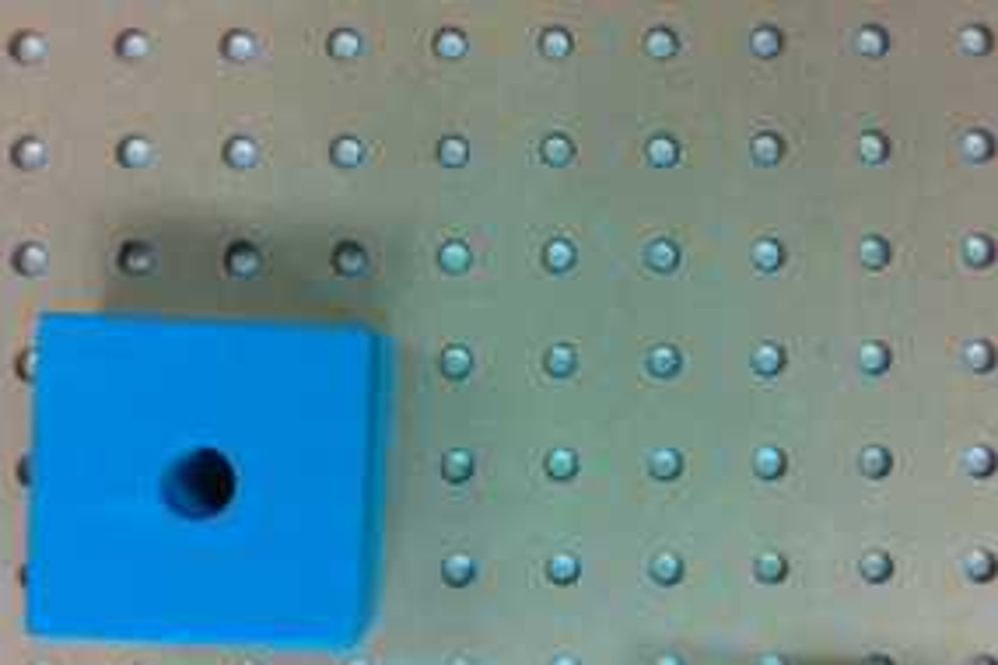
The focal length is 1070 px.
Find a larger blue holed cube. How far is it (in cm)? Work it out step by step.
Position in the image: (201, 477)
Endpoints: (200, 639), (214, 324)
Size in pixels = sqrt((214 - 200)^2 + (639 - 324)^2) = 315 px
Actual size ≈ 6.7 cm
Depth = focal length * actual size / size in pixels = 1070 * 6.7 / 315 = 22.8 cm
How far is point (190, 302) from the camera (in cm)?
26.0
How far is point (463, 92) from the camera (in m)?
0.260
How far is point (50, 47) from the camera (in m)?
0.259
